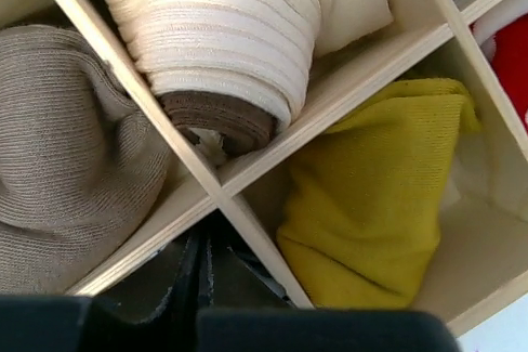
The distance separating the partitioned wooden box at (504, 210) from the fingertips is 3.9 inches.
